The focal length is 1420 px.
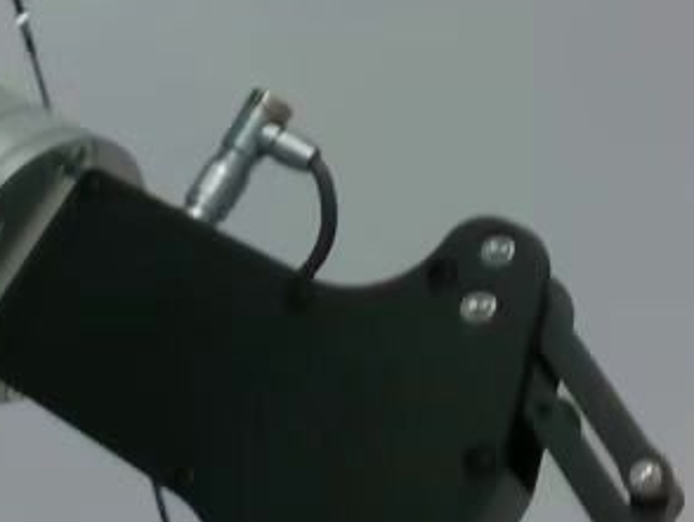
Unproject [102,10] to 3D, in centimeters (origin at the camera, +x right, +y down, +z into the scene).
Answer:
(-12.3, -12.6, 71.0)

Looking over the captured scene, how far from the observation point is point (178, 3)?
2.356ft

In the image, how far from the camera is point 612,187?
2.559 feet

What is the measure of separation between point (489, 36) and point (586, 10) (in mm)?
55

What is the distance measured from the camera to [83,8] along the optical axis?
708 mm

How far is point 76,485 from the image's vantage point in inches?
28.93

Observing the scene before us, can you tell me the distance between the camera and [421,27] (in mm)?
747

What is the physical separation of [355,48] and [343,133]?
45 millimetres

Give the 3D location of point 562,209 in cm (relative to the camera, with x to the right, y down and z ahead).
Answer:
(11.5, -2.8, 77.6)

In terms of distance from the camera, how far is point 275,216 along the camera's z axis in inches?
29.31

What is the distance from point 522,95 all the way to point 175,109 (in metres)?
0.18

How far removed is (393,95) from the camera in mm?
749

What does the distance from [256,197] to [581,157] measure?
17.7 centimetres

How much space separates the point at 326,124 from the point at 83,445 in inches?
8.18

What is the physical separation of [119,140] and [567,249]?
247mm

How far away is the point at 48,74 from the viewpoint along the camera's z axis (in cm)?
70.8

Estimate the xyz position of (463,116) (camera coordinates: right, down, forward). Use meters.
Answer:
(0.062, -0.076, 0.758)

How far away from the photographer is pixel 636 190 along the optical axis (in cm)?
78.3
